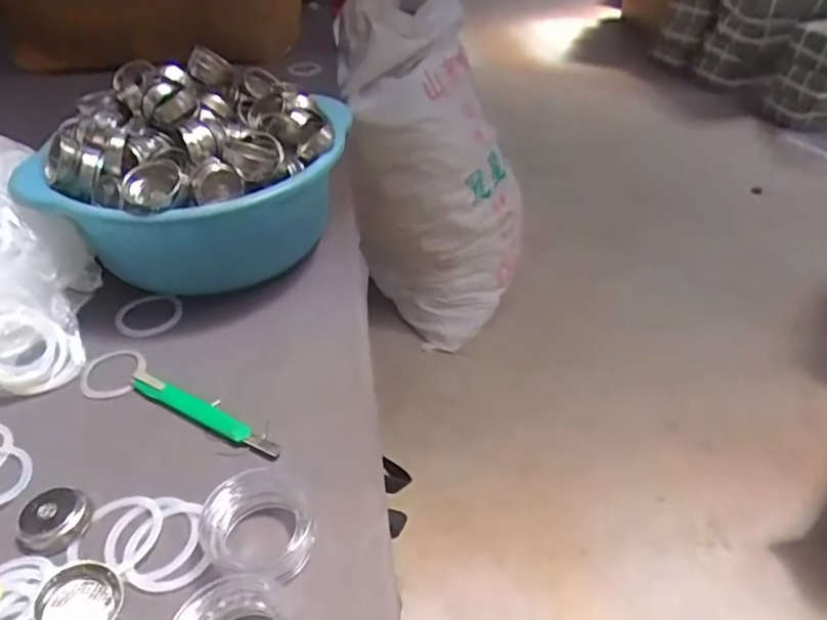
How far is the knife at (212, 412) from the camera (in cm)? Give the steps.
Edge pixels: (132, 376), (280, 453)
Actual size across the line of sight: about 12.8 cm
Apparent size = sqrt((280 - 132)^2 + (453 - 376)^2) = 167 px
Focal length: about 610 px
Depth = focal length * actual size / apparent size = 610 * 12.8 / 167 = 46.8 cm
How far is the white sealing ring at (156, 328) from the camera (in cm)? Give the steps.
Edge pixels: (114, 324), (183, 307)
Actual size across the line of sight: about 6.5 cm
Apparent size = sqrt((183 - 114)^2 + (324 - 307)^2) = 71 px
Depth = focal length * actual size / apparent size = 610 * 6.5 / 71 = 55.8 cm
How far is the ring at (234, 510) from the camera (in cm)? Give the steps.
Edge pixels: (198, 529), (315, 528)
Actual size across the line of sight: about 7.3 cm
Apparent size = sqrt((315 - 198)^2 + (529 - 528)^2) = 117 px
Depth = focal length * actual size / apparent size = 610 * 7.3 / 117 = 38.1 cm
